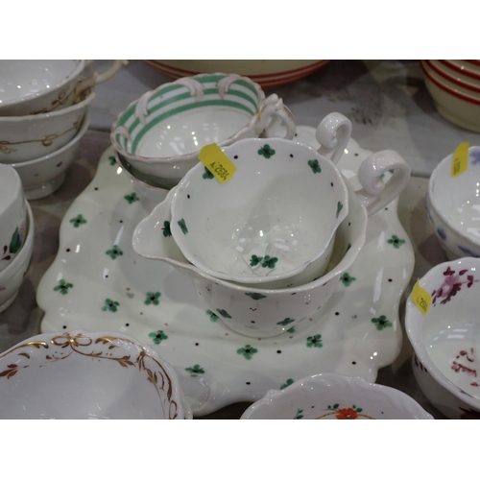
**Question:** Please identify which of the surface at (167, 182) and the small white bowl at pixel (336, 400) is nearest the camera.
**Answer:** small white bowl at pixel (336, 400)

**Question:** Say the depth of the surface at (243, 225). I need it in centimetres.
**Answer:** 52.7

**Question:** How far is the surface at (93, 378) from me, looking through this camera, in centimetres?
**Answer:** 44.6

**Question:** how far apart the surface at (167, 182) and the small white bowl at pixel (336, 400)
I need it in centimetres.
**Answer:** 18.3

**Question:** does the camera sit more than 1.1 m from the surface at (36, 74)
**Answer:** No.

